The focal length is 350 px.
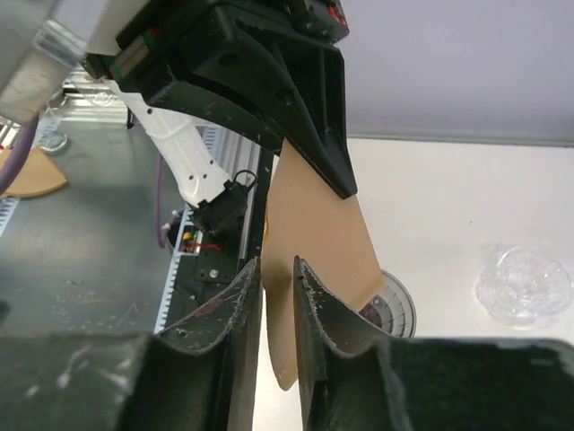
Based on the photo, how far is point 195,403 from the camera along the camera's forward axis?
4.3 cm

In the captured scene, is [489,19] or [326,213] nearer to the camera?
[326,213]

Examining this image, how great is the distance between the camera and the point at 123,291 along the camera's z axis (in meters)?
0.600

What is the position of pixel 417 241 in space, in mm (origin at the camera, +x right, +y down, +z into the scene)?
(235, 42, 631)

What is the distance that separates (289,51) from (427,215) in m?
0.569

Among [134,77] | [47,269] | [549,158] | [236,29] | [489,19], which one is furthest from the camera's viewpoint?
[549,158]

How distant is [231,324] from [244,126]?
108mm

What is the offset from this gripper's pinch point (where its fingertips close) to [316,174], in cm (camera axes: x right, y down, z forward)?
(1.9, -4.3, 3.6)

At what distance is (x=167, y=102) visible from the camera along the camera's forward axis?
0.459ft

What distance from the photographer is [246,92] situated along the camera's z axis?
0.141 metres

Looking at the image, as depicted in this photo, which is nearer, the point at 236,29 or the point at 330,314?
the point at 330,314

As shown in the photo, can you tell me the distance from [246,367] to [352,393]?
0.106ft

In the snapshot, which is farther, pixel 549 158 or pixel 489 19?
pixel 549 158

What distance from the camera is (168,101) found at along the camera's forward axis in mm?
139

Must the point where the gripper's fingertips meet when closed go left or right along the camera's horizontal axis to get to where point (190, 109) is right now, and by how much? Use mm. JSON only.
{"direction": "left", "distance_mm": 37}

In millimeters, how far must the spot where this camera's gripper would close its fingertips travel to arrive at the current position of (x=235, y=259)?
479

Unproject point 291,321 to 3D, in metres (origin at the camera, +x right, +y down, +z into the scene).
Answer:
(0.002, 0.046, 0.157)

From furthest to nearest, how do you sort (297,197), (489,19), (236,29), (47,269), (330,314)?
(47,269) > (489,19) > (297,197) > (236,29) > (330,314)

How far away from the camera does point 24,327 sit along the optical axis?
0.574m

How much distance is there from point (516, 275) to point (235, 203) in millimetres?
486

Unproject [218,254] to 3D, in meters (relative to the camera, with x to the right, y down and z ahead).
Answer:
(-0.121, 0.064, 0.622)

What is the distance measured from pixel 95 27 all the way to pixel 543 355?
10.9 cm

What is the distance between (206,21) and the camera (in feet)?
0.379

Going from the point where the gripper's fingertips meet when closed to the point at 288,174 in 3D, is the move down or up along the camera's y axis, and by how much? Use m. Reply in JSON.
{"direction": "up", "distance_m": 0.041}

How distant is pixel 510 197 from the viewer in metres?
0.669

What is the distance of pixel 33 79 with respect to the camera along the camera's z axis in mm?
87

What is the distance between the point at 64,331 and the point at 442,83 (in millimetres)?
825
